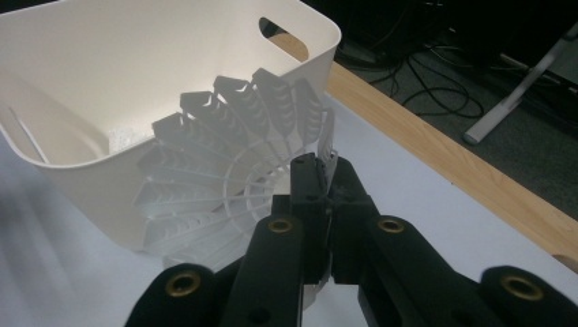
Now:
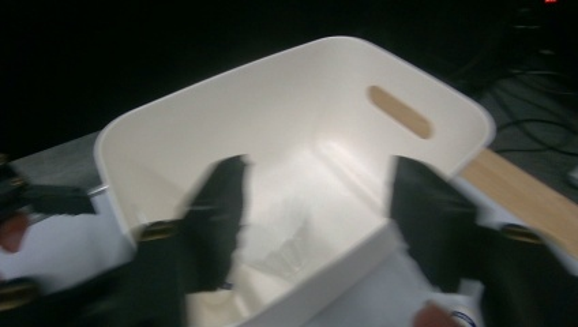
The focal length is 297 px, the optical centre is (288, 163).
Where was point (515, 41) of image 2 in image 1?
[426, 17]
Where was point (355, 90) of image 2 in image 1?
[249, 23]
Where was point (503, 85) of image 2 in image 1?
[418, 58]
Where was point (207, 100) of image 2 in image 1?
[93, 15]
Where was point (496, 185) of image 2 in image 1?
[380, 116]
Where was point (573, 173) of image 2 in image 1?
[468, 132]
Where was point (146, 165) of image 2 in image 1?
[29, 78]
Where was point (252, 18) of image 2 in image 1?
out of view
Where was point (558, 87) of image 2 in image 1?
[460, 61]
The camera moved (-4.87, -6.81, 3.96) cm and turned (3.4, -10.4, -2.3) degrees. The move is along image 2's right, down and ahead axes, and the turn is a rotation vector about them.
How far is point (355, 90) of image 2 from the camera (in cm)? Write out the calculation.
Same point in image 1: (249, 23)
Lens distortion: small
With the camera's turn undone = (249, 23) rotated by (-3.4, 10.4, 2.3) degrees = (309, 44)
Disparity in x = 309 - 355 = -46 px
Pixels from centre = 309 - 288 = 21 px
Depth = (focal length * move right - pixels from centre * move ahead) / disparity = (297 * (-4.87) - 21 * 3.96) / (-46) = (-1446.39 - 83.16) / (-46) = -1529.55 / (-46) = 33.3 cm
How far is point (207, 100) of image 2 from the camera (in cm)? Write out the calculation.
Same point in image 1: (93, 15)
Lens distortion: small
With the camera's turn undone = (93, 15) rotated by (-3.4, 10.4, 2.3) degrees = (171, 43)
Disparity in y = 43 - 100 = -57 px
Pixels from centre = 43 - 163 = -120 px
Depth = (focal length * move down - pixels from centre * move ahead) / disparity = (297 * (-6.81) - (-120) * 3.96) / (-57) = (-2022.57 - (-475.2)) / (-57) = -1547.37 / (-57) = 27.1 cm
